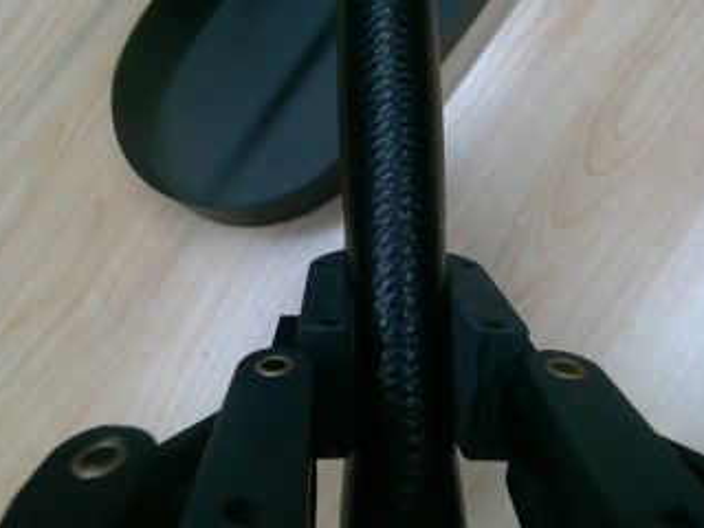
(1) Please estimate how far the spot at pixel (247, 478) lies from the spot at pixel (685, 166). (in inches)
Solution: 9.4 in.
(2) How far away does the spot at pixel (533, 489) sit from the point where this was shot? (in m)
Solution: 0.068 m.
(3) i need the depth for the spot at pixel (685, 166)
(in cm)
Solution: 21.5 cm.
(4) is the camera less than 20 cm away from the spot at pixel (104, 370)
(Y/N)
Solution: N.
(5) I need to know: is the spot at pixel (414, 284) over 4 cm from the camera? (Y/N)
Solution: Y.
